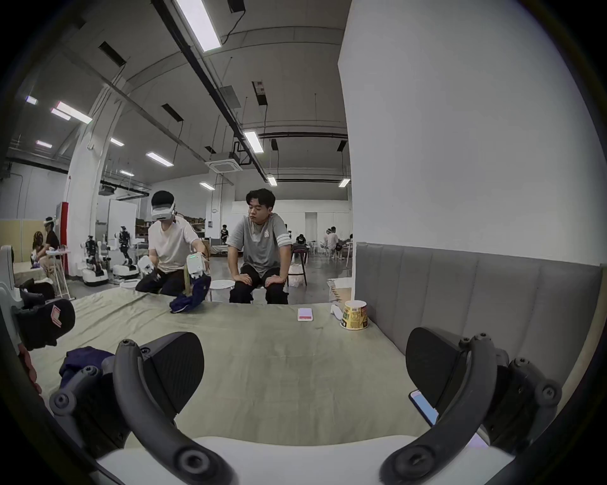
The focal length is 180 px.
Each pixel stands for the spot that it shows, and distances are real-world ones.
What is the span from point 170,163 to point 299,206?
564.9 centimetres

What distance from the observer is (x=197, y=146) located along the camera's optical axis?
6.272m

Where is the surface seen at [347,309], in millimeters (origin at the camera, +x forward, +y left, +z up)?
(753, -198, -298)

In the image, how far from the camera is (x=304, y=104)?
463.9 cm

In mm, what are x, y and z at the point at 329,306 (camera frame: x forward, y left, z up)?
(1023, -153, -377)

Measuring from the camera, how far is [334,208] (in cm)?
812.1

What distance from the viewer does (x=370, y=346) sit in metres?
0.578

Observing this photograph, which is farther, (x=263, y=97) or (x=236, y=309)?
(x=263, y=97)

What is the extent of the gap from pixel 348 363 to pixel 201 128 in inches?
306.58

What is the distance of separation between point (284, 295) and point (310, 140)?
7314 mm

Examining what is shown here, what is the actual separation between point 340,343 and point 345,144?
8.262 meters

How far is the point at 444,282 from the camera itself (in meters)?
0.359

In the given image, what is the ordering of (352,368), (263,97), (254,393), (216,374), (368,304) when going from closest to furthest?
1. (254,393)
2. (216,374)
3. (352,368)
4. (368,304)
5. (263,97)

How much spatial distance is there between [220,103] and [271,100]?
8.157 ft

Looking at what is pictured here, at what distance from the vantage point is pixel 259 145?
4.289 meters

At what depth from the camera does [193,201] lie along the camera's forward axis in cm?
779.3

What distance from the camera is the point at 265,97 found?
4.277m

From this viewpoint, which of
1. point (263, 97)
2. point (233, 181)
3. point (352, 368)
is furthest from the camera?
point (233, 181)

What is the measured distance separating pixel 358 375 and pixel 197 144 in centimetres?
866.5

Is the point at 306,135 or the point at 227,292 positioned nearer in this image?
the point at 227,292

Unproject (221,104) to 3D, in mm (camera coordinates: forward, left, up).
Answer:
(2728, 1682, 2859)

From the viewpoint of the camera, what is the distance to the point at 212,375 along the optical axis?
392 millimetres
